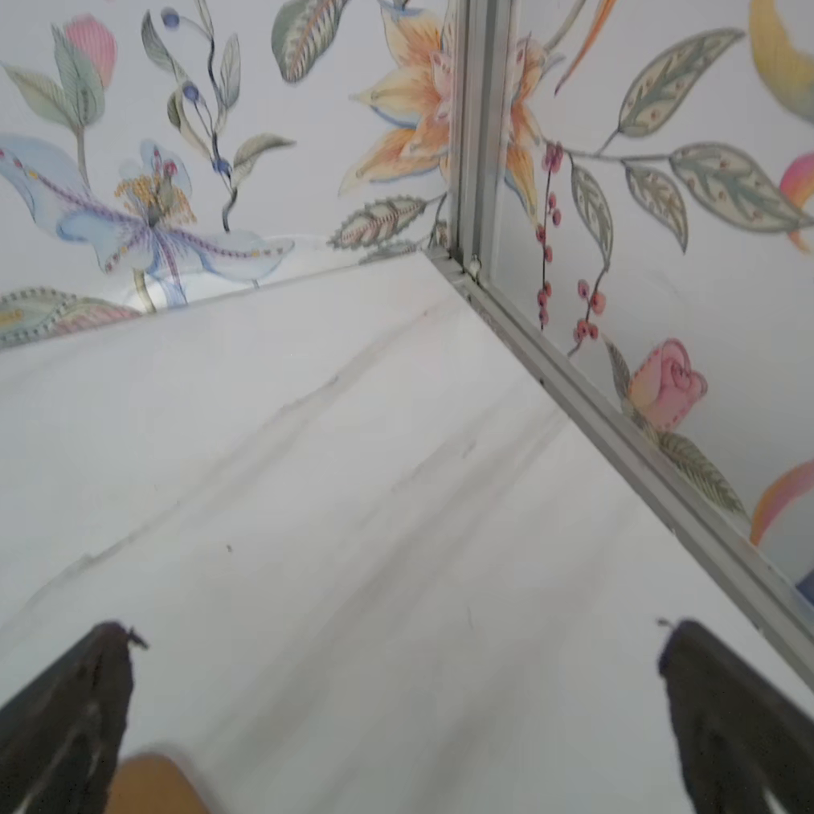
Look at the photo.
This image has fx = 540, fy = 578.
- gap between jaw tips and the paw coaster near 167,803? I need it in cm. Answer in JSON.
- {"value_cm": 16.9}
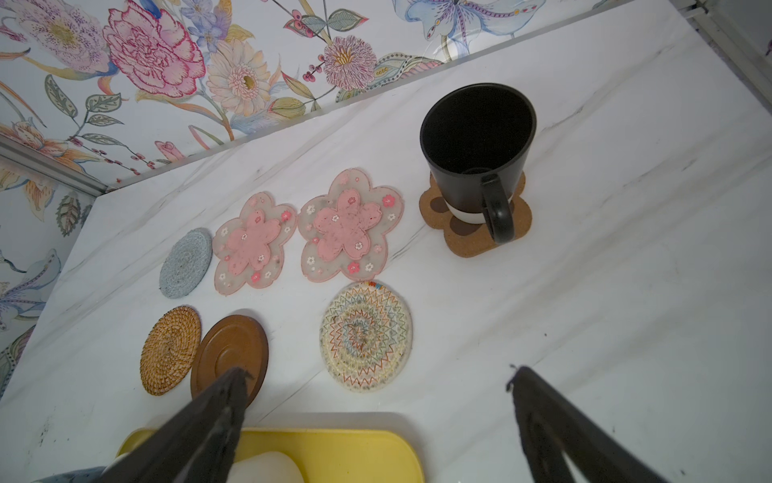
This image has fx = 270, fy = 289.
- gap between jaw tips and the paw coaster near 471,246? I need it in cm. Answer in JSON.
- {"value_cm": 21.9}
